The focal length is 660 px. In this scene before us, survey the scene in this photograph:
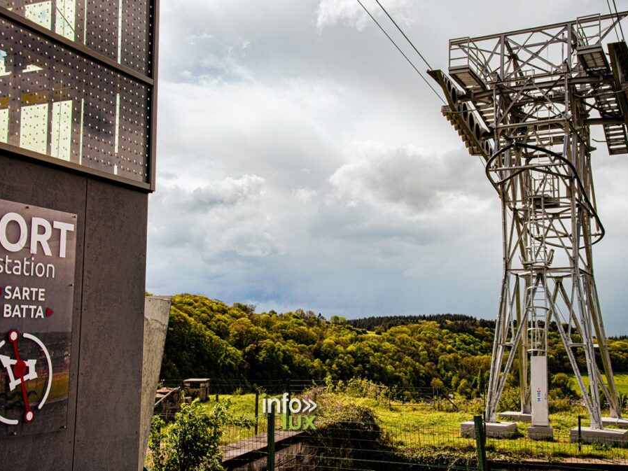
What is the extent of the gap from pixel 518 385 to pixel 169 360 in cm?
1142

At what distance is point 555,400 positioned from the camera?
1827 centimetres

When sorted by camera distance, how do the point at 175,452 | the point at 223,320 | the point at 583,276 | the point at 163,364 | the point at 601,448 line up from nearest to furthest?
the point at 175,452, the point at 601,448, the point at 583,276, the point at 163,364, the point at 223,320

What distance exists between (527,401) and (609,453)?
15.2 ft

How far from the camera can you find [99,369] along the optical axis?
4917 mm

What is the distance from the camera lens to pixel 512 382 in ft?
73.1

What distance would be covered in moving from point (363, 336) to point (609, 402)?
39.2 ft

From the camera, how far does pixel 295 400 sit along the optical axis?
46.6 feet

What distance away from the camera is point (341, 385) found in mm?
18598

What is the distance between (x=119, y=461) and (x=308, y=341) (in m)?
19.0

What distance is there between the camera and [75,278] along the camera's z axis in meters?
4.76

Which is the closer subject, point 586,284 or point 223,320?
point 586,284

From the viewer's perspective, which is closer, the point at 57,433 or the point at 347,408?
the point at 57,433

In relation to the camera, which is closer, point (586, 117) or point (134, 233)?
point (134, 233)

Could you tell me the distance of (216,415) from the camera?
9.34 metres

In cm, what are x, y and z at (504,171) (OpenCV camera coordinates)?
(434, -147, 1514)

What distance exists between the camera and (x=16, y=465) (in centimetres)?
427

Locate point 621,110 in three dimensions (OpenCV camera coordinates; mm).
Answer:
(6821, -2782, 14809)

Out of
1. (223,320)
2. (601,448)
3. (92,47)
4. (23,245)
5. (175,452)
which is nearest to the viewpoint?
(23,245)

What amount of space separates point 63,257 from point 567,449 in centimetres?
1008

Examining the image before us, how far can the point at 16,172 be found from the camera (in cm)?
442

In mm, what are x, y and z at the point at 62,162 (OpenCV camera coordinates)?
(-1812, -530, 4725)

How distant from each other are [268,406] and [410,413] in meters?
4.49
